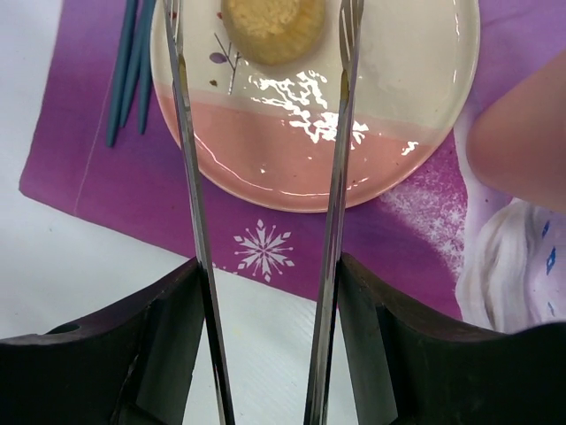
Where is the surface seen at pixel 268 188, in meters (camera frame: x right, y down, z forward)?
(-0.011, -0.018, 0.240)

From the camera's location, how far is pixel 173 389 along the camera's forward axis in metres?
0.100

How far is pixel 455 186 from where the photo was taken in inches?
8.88

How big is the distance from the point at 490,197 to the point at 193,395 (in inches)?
10.45

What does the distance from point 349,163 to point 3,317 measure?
0.322 m

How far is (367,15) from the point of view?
21.5 centimetres

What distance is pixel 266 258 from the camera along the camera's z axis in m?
0.242

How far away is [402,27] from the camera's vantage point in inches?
8.35

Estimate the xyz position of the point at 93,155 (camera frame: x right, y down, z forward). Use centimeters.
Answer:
(-14.5, -4.5, 26.3)

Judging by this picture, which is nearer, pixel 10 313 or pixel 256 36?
pixel 256 36

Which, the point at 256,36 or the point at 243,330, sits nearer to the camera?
the point at 256,36

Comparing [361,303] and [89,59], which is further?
[89,59]

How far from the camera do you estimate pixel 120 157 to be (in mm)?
260

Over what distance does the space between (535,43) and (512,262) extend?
133 mm

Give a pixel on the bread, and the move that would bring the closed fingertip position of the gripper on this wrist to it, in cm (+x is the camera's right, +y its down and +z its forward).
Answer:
[272, 27], offset (-0.1, -12.2, 4.1)

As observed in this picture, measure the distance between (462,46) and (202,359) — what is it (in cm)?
28.2

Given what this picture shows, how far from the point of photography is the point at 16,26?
0.265 meters

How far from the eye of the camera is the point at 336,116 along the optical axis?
8.92 inches
